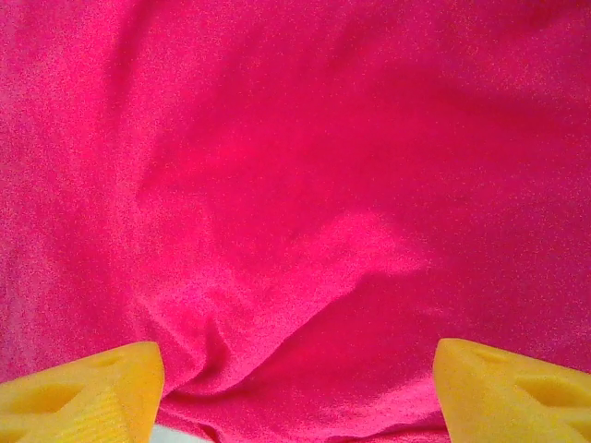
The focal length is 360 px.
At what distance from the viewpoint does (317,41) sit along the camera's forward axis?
0.549 feet

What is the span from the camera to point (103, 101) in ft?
0.78

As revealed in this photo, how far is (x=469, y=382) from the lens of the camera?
0.07 meters

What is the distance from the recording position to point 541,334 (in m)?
0.14

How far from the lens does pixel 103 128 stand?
238mm

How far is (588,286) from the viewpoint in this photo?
130 millimetres

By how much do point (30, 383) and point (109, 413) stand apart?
0.055 feet

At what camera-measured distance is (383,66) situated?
15.3 centimetres

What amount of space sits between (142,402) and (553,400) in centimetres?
8.7

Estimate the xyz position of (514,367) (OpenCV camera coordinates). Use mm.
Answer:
(45, 29, 72)

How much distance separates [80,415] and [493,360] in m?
0.08

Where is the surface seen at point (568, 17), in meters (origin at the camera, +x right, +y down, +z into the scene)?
(0.092, -0.069, 0.120)

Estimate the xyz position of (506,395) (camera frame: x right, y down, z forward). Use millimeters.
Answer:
(38, 30, 63)

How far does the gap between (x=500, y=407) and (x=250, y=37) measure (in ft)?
0.59

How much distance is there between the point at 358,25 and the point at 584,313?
0.14 meters

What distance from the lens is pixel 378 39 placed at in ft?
0.50

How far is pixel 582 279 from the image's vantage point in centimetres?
13.0

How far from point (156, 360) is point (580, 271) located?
145mm
